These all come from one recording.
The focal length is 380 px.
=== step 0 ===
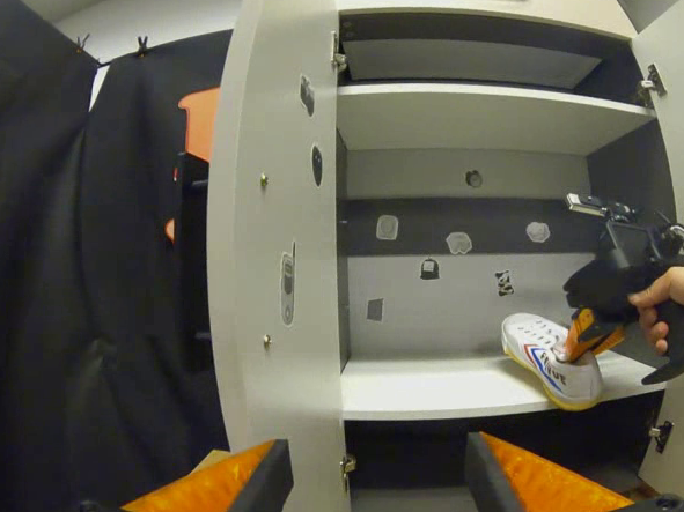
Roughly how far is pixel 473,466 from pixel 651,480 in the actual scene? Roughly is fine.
around 19 inches
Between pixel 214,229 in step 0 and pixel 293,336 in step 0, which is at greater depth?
pixel 293,336 in step 0
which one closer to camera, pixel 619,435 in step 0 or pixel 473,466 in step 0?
pixel 473,466 in step 0
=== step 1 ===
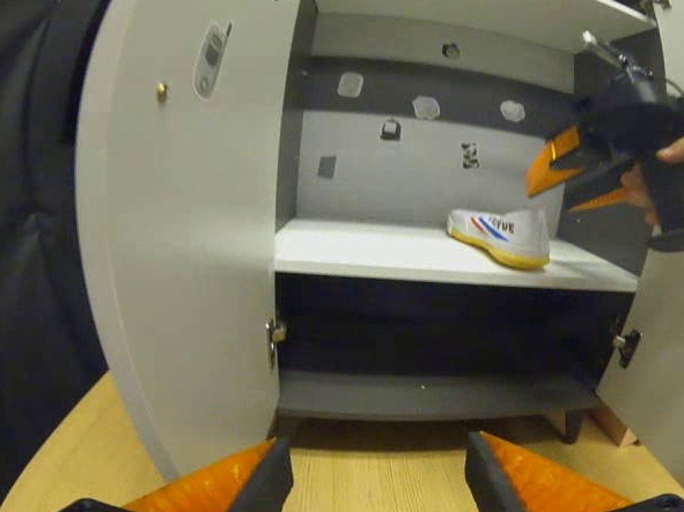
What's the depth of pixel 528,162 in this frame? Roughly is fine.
around 22 inches
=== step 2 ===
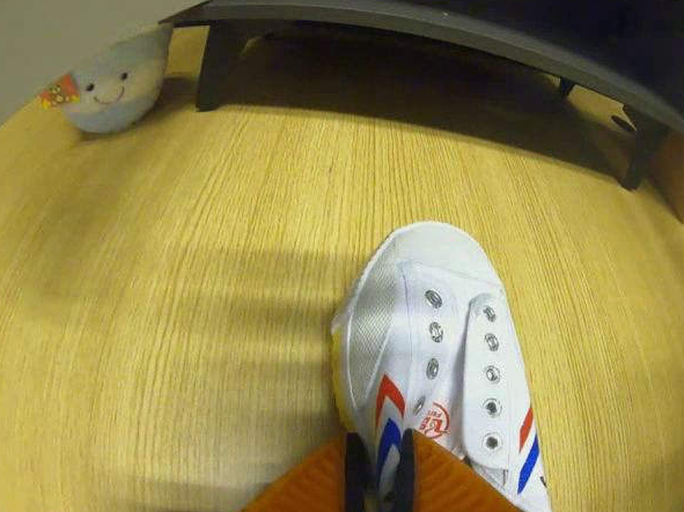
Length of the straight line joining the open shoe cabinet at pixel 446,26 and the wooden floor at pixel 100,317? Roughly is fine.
around 12 inches
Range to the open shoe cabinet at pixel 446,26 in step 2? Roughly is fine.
around 8 inches
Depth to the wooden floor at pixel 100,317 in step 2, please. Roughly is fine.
around 7 inches
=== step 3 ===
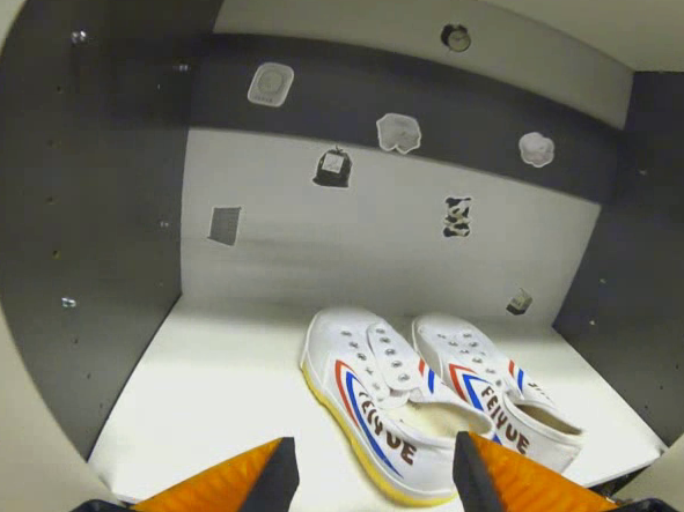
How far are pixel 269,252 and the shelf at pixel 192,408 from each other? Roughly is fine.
around 7 inches
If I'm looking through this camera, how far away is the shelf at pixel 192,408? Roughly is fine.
around 9 inches
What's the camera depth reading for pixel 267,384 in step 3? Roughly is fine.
around 11 inches
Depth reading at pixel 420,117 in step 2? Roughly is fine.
around 13 inches
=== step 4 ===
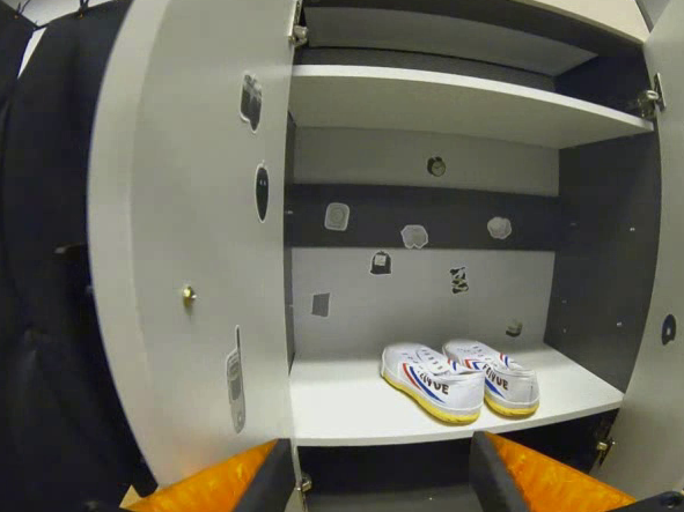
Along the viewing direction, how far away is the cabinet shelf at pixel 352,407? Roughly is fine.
around 17 inches
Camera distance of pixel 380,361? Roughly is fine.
around 23 inches
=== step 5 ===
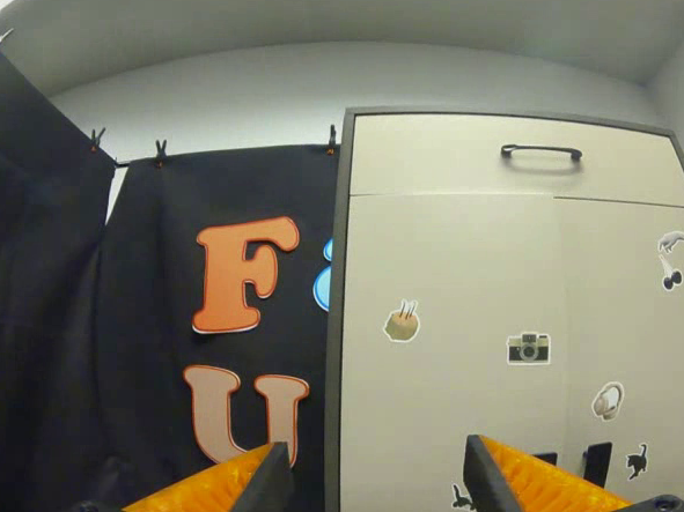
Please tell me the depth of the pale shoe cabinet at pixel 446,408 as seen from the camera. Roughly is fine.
around 13 inches
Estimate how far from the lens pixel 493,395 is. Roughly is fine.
around 13 inches
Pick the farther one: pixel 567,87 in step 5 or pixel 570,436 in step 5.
pixel 567,87 in step 5
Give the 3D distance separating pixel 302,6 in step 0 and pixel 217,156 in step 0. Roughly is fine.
around 9 inches
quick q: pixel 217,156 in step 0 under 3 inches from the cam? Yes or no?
no
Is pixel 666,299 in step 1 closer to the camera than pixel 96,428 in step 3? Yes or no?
no
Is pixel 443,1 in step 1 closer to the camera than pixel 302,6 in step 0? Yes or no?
no
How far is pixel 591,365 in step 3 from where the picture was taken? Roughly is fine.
around 13 inches
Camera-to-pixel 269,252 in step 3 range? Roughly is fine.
around 14 inches
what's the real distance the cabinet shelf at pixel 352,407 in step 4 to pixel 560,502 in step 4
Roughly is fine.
around 15 inches
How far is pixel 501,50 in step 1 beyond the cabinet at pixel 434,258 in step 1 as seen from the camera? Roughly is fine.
around 3 inches
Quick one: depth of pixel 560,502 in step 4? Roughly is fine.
around 3 inches
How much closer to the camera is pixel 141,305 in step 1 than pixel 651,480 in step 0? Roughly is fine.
5 inches
